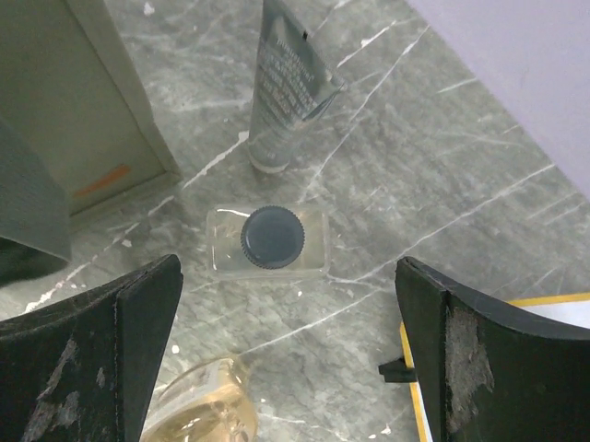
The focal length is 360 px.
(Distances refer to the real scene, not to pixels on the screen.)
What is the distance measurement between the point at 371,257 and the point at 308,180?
110mm

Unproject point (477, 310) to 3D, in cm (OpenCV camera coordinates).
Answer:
(4.3, 2.3, 8.8)

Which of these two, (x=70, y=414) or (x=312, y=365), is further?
(x=312, y=365)

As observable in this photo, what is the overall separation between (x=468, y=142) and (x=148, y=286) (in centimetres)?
43.5

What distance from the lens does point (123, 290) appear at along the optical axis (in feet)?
0.322

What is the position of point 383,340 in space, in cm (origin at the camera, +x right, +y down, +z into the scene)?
(8.6, 12.9, 38.3)

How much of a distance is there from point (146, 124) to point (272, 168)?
0.135 metres

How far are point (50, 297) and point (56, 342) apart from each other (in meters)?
0.324

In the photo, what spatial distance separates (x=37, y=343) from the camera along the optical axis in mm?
64

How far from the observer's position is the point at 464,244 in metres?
0.421

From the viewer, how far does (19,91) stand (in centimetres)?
16.9

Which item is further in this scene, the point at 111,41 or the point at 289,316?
the point at 289,316

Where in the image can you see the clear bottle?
(272, 239)

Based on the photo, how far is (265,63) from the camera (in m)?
0.250

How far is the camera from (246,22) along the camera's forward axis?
41.8 centimetres

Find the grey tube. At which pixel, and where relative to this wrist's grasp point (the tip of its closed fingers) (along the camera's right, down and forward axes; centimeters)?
(285, 77), offset (-0.8, -11.1, 9.3)

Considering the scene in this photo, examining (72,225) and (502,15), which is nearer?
(72,225)

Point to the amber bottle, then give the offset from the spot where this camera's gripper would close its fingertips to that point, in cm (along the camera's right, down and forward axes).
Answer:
(202, 420), offset (-5.4, 9.8, 5.5)

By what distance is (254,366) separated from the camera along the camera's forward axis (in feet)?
1.161

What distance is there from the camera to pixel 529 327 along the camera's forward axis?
0.244 ft

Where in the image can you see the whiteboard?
[553, 313]
